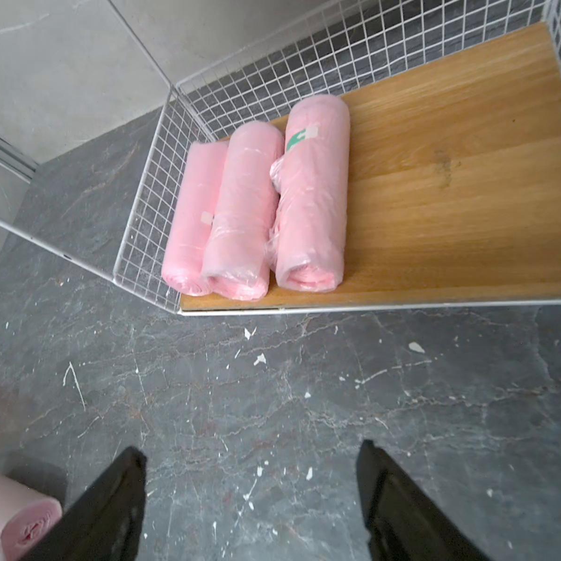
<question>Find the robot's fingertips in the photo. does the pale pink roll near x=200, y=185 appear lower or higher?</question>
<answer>higher</answer>
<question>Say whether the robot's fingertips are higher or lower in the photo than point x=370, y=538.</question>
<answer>higher</answer>
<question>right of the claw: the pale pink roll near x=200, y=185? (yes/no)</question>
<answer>no</answer>
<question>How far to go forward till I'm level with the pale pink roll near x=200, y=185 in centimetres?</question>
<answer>~22.1 centimetres</answer>
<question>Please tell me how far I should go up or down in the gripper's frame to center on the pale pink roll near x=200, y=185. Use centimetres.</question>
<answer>up: 3.4 centimetres</answer>
